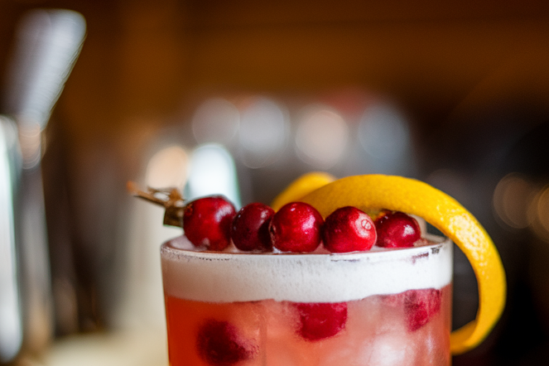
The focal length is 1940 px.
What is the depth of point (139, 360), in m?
0.806
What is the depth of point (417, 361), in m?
0.548
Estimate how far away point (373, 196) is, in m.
0.547
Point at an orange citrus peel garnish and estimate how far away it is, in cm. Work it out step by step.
Location: (431, 213)
Edges: (305, 174), (505, 293)
Apparent size = √((505 − 305)² + (293 − 174)²) = 233 px
Actual size ≈ 6.6 cm
Depth = focal length × actual size / apparent size = 1940 × 6.6 / 233 = 55.0 cm
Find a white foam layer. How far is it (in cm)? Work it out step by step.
Location: (302, 273)
Edges: (163, 276), (452, 272)
Apparent size = √((452 − 163)² + (276 − 272)²) = 289 px
Actual size ≈ 7.9 cm
Depth = focal length × actual size / apparent size = 1940 × 7.9 / 289 = 53.0 cm
